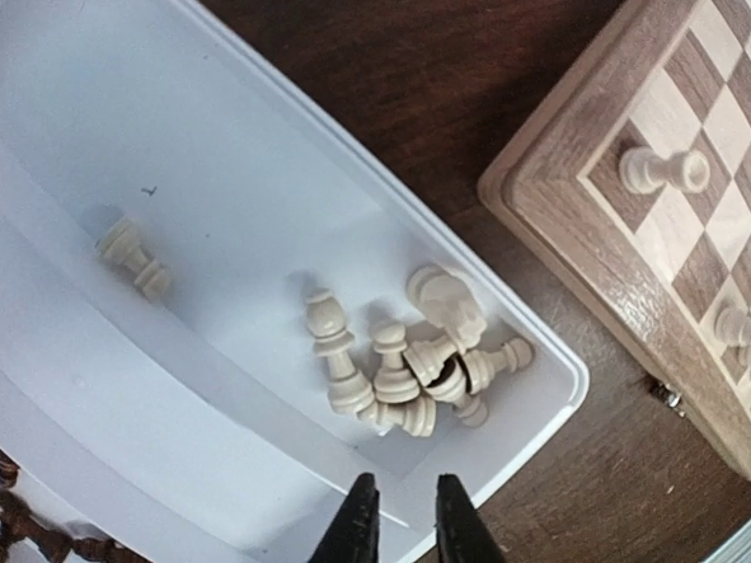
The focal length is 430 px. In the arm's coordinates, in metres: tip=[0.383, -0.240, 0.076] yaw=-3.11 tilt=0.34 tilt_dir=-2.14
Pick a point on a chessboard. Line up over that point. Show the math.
Chessboard: pixel (693, 66)
Where the gripper would land: (379, 403)
Offset right in the image ≈ 0.127 m
Offset up in the image ≈ 0.129 m
Image right, in the arm's axes = (cos(yaw), sin(yaw)) = (cos(-3.11), sin(-3.11)) = (-1.000, -0.032)
Image up, in the arm's axes = (-sin(yaw), cos(yaw)) = (0.032, -1.000)
Move = offset right × image right + offset up × image up = 0.127 × (-1.000, -0.032) + 0.129 × (0.032, -1.000) = (-0.123, -0.133) m
Goal = tip + move = (0.383, -0.240) + (-0.123, -0.133) = (0.260, -0.373) m
Length of the move = √((-0.123)² + (-0.133)²) = 0.181 m
Lined up before moving (within 0.02 m)? 0.181 ≥ 0.02, so no
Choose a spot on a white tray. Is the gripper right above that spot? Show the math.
White tray: pixel (177, 420)
Where the gripper would land: (379, 403)
Offset right in the image ≈ -0.077 m
Offset up in the image ≈ -0.011 m
Image right, in the arm's axes = (cos(yaw), sin(yaw)) = (cos(-3.11), sin(-3.11)) = (-1.000, -0.032)
Image up, in the arm's axes = (-sin(yaw), cos(yaw)) = (0.032, -1.000)
Move = offset right × image right + offset up × image up = -0.077 × (-1.000, -0.032) + (-0.011) × (0.032, -1.000) = (0.077, 0.013) m
Goal = tip + move = (0.383, -0.240) + (0.077, 0.013) = (0.460, -0.227) m
Length of the move = √(0.077² + 0.013²) = 0.078 m
Lined up (within 0.02 m)? 0.078 ≥ 0.02, so no
